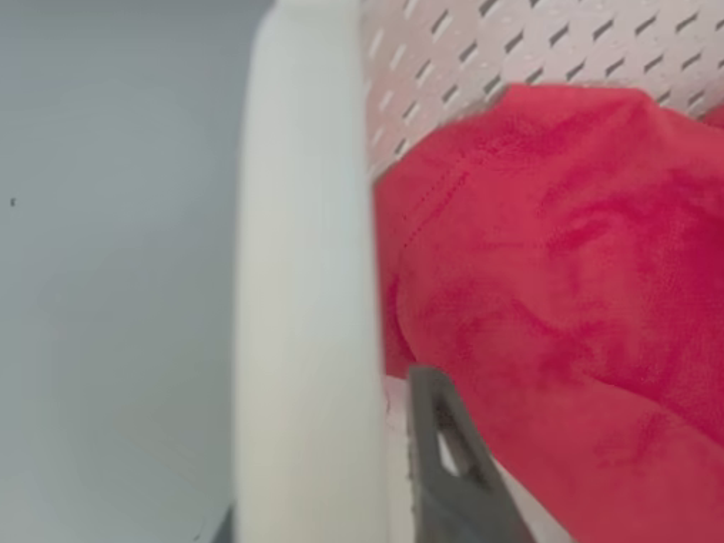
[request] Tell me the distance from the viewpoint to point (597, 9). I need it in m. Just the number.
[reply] 0.176
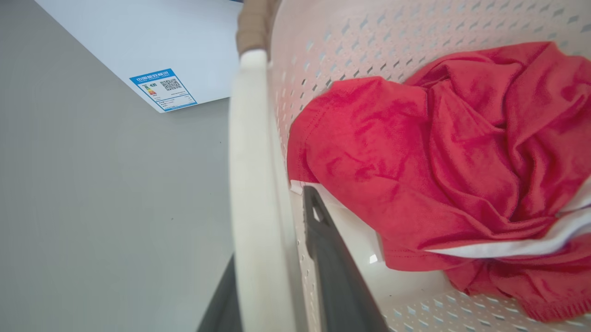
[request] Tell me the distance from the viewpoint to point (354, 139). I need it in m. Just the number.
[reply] 0.198
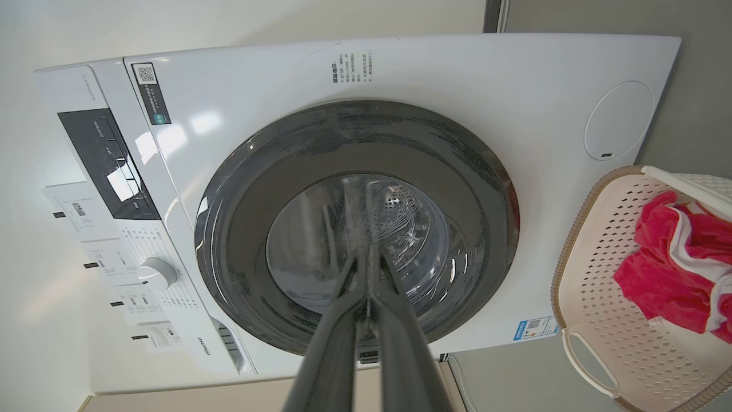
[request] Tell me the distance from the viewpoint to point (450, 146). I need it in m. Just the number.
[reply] 0.297
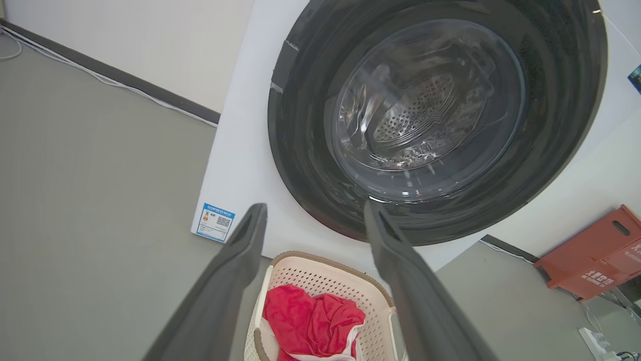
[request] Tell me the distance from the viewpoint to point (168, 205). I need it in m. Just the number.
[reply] 0.643
